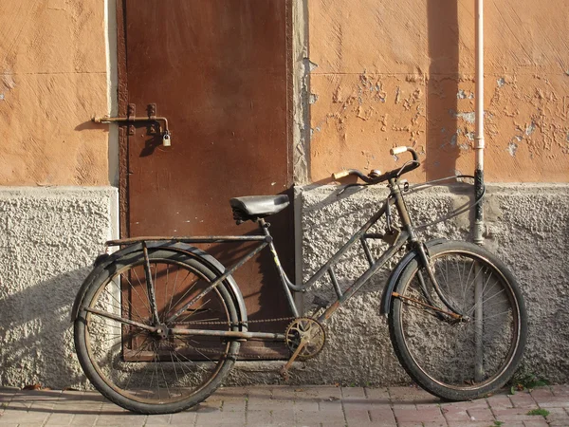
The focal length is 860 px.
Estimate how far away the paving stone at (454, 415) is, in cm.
483.6
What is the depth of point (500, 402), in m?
5.031
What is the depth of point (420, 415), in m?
4.836
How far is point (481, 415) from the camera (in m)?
4.828
